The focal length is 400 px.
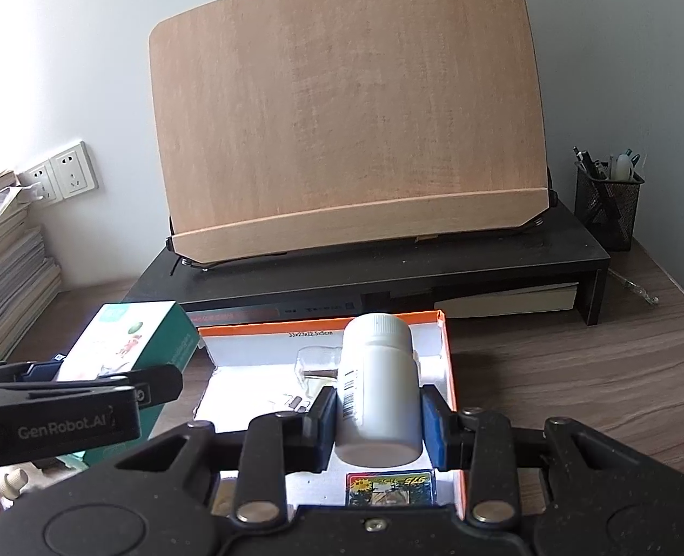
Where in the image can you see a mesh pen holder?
(609, 207)

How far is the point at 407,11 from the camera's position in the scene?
31.1 cm

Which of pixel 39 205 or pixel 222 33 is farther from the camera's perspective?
pixel 39 205

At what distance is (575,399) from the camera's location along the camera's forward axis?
0.271 m

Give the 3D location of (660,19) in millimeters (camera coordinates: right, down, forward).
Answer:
(409, -357, 322)

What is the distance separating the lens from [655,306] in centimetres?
33.0

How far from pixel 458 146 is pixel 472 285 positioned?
0.129 meters

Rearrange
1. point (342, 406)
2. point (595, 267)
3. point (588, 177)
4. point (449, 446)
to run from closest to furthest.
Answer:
point (449, 446)
point (342, 406)
point (595, 267)
point (588, 177)

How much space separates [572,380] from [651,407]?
0.247 feet

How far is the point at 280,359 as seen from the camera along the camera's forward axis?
366 millimetres

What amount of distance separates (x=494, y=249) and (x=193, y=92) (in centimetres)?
33.2

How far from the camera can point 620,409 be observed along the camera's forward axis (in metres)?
0.248

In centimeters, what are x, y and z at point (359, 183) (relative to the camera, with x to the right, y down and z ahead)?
(1.6, -8.8, 36.9)

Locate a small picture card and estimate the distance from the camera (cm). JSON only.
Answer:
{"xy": [390, 488], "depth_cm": 22.7}

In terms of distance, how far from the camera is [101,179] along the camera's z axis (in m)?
0.536

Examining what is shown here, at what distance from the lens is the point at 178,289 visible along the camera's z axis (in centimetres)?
38.7

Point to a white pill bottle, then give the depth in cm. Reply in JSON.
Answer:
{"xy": [379, 390], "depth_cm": 12.4}

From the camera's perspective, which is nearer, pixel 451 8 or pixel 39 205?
pixel 451 8

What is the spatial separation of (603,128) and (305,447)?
54.1 cm

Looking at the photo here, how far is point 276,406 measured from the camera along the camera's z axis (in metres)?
0.329
